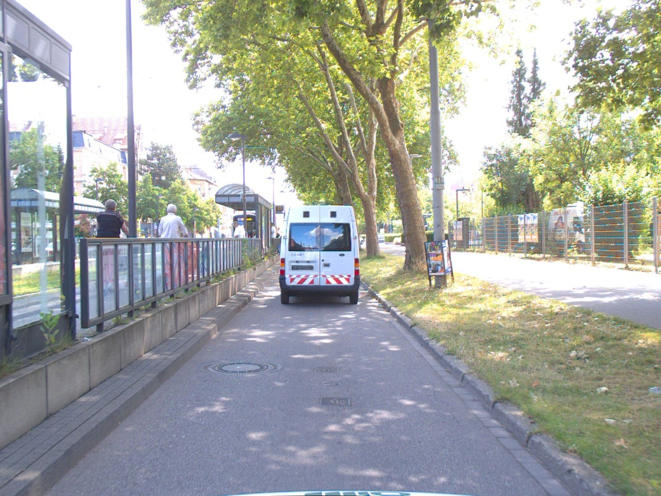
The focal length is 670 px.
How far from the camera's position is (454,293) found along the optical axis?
640 inches

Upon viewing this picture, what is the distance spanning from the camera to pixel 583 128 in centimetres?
3098

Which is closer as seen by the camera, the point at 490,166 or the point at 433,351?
the point at 433,351

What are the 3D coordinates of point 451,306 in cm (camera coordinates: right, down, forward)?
(249, 113, 1371)

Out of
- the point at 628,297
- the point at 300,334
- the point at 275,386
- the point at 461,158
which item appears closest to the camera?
the point at 275,386

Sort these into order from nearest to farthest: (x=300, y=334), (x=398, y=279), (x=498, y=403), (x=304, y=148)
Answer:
(x=498, y=403) → (x=300, y=334) → (x=398, y=279) → (x=304, y=148)

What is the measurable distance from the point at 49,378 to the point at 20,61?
119 inches

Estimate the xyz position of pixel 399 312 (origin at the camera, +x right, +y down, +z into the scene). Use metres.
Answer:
(1.41, 1.25, 13.62)

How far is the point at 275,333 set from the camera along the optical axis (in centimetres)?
1100

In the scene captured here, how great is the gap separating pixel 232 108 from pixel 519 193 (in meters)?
21.0

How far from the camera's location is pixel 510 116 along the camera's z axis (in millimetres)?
47439

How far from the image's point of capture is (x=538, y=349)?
28.2ft

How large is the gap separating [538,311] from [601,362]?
4.36 m

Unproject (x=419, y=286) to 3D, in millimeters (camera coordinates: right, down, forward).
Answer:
(2420, 1004, 18285)

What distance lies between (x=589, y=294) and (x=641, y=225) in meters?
44.1

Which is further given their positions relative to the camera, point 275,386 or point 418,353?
point 418,353

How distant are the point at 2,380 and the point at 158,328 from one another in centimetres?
428

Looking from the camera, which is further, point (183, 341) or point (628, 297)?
point (628, 297)

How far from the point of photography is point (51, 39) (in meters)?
5.91

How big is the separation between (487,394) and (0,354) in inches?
172

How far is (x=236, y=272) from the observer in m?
18.5

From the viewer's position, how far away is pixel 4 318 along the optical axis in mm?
4942

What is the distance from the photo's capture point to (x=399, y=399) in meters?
6.56
